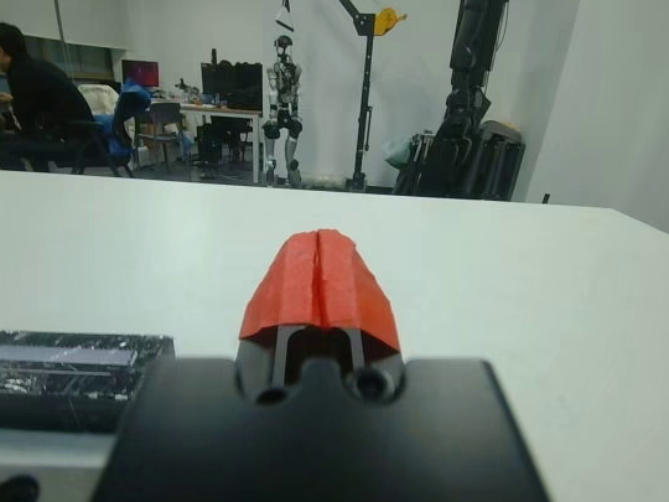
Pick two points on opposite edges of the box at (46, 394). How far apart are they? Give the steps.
Actual size ≈ 5.7 cm
Edge pixels: (45, 430), (48, 332)
Size in pixels = √((48 − 45)² + (430 − 332)²) = 98 px
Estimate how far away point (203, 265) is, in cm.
38.5
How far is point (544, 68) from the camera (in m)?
2.43
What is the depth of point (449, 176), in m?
1.86
